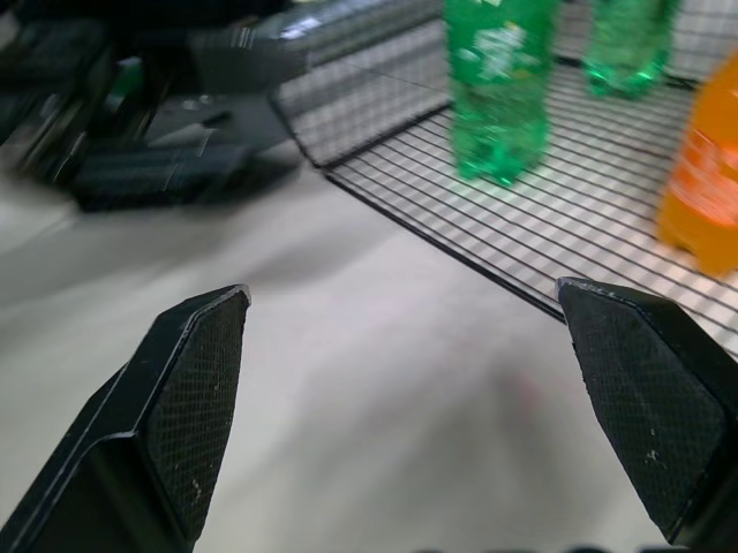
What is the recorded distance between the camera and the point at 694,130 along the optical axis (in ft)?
0.613

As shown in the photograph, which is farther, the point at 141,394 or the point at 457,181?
the point at 457,181

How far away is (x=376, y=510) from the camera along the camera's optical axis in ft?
0.497

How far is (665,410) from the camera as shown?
0.220 feet

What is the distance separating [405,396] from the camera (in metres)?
0.183

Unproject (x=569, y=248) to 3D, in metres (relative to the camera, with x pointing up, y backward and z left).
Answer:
(0.013, -0.234, -0.106)

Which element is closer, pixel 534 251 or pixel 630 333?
pixel 630 333

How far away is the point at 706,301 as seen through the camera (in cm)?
19.6

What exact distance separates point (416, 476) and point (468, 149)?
192mm

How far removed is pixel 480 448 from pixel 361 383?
0.054 metres

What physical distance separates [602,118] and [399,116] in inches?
5.74

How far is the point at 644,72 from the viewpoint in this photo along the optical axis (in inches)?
12.60

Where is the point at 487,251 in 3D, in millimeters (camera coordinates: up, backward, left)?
(12, -241, -66)

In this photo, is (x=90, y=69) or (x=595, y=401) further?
(x=90, y=69)

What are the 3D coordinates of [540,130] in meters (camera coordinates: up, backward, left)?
(0.087, -0.274, -0.107)

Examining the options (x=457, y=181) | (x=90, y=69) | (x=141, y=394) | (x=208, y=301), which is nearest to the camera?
(x=141, y=394)

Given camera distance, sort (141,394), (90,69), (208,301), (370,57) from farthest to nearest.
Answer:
(370,57), (90,69), (208,301), (141,394)

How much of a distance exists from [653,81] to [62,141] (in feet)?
1.217

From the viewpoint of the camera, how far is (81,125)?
0.437 feet

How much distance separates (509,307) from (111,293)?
0.705 ft

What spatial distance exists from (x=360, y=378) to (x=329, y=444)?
3.1cm

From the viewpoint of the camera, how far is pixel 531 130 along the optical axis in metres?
0.268

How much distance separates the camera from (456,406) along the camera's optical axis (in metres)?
0.176
